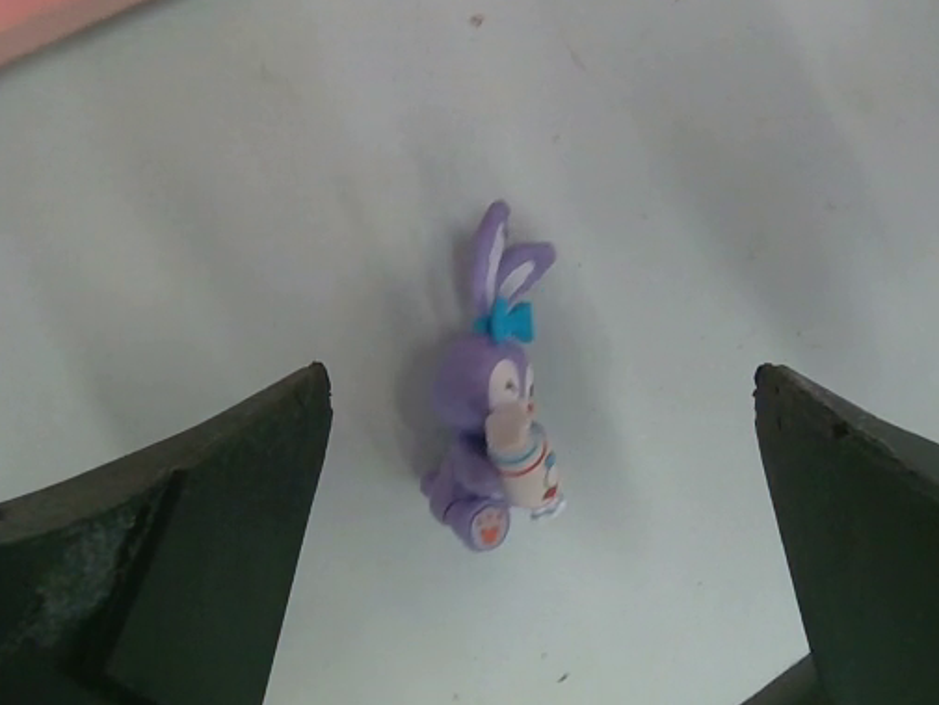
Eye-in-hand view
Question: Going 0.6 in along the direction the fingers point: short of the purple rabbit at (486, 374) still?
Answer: Yes

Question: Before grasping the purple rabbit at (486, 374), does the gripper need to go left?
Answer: Yes

